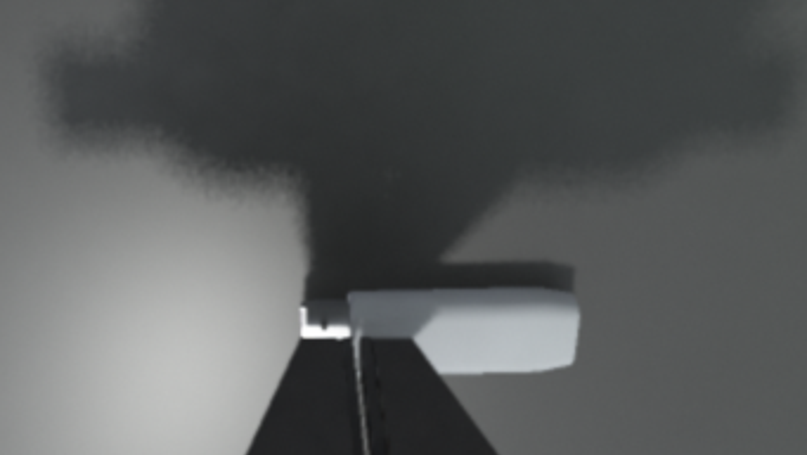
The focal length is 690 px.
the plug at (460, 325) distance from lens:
126 millimetres
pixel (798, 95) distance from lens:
122 millimetres
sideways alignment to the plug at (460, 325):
19 millimetres right
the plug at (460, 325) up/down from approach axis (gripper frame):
2 millimetres up
